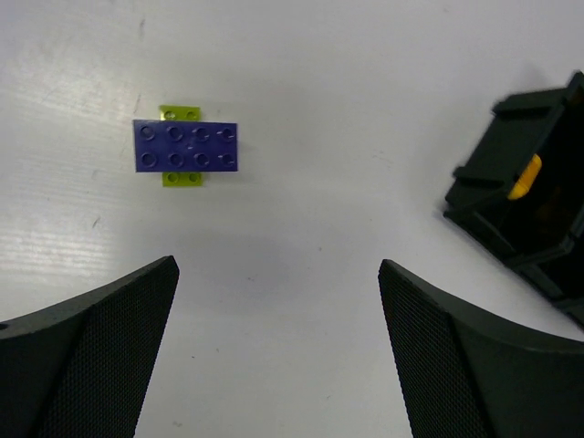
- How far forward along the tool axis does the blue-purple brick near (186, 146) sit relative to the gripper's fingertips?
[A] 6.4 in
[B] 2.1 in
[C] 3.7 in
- [C]
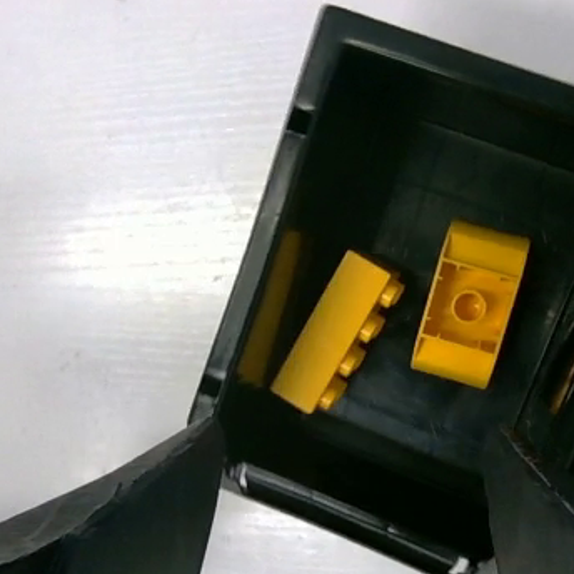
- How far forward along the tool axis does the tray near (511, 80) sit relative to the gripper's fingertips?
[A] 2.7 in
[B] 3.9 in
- [B]
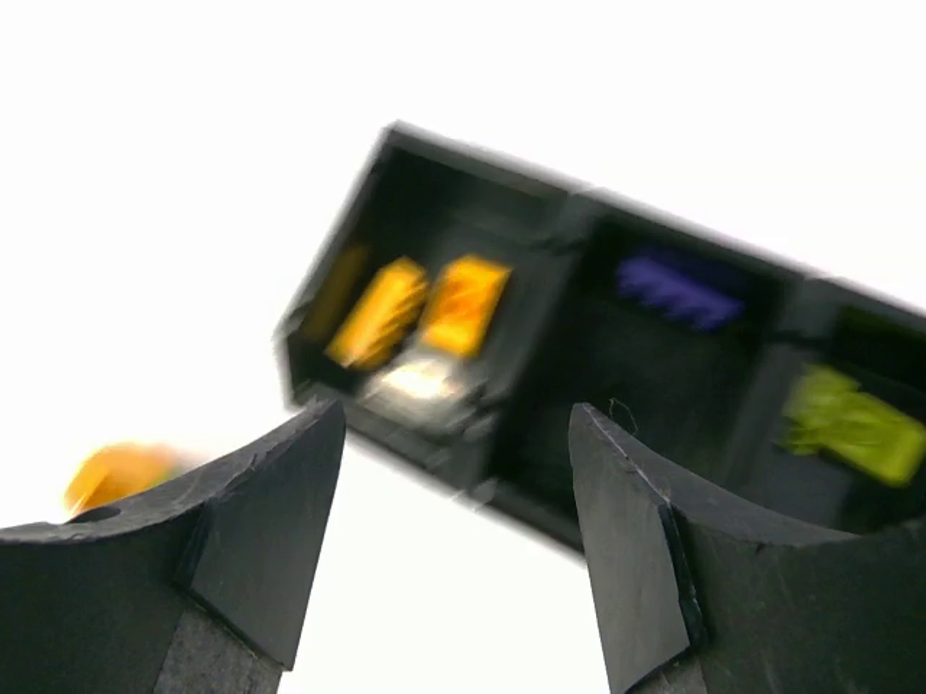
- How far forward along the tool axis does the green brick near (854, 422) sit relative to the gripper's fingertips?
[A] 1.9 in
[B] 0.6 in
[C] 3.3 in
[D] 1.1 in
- [C]
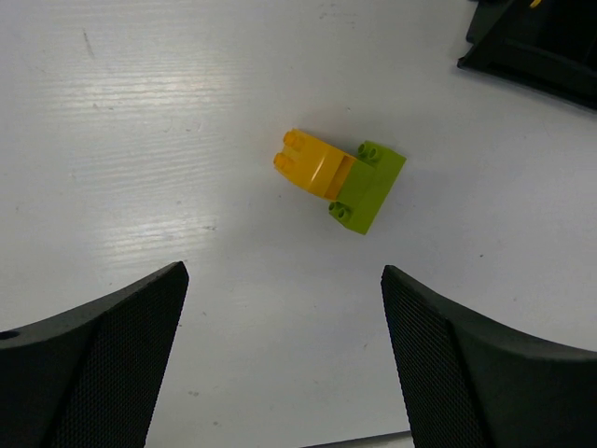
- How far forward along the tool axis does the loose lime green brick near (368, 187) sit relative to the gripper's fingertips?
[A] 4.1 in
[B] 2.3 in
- [A]
